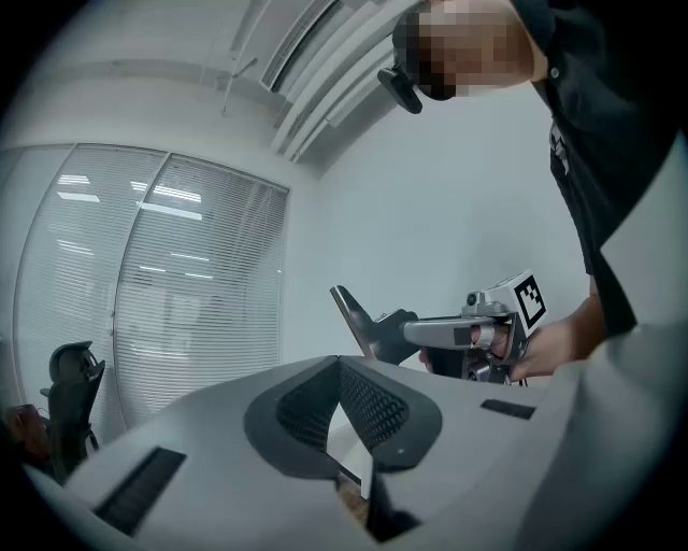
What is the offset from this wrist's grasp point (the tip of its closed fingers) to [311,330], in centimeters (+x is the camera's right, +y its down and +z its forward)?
(-25.4, 36.0, 104.2)

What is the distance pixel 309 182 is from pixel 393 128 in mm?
907

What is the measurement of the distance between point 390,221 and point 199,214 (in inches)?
47.84

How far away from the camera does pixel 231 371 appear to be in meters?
0.799

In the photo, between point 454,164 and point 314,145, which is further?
point 314,145

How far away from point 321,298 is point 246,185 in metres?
1.072

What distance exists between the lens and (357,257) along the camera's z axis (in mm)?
966

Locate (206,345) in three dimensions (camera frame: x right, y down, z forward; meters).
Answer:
(-0.814, 0.420, 0.746)

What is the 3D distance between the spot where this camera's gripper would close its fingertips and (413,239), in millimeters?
728

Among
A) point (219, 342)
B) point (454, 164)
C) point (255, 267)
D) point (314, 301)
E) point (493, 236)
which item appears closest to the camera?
point (493, 236)

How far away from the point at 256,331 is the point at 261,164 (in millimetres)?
1351

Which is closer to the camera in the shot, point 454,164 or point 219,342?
point 454,164

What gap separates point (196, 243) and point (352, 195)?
1101 millimetres

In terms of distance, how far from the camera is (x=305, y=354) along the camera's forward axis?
107.1 cm

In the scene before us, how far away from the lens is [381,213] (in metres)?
0.891

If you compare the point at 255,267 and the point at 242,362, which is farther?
the point at 255,267

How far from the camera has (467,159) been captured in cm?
54.0

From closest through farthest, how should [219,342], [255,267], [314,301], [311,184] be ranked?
[219,342] → [255,267] → [314,301] → [311,184]

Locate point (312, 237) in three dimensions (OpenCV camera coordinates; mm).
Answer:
(-277, -326, 1360)

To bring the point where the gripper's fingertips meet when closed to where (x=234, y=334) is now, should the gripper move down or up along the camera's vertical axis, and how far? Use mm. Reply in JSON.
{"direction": "down", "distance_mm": 317}

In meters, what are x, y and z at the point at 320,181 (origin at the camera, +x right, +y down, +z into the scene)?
(-0.242, -0.965, 1.522)

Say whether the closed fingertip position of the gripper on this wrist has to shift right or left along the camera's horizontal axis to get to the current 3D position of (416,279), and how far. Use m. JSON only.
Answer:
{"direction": "right", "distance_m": 0.315}

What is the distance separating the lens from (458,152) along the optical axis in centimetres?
56.9

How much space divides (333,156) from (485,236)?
155.1 cm

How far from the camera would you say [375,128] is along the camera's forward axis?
102.1 centimetres

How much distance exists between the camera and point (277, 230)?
46.95 inches

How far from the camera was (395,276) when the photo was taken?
30.40 inches
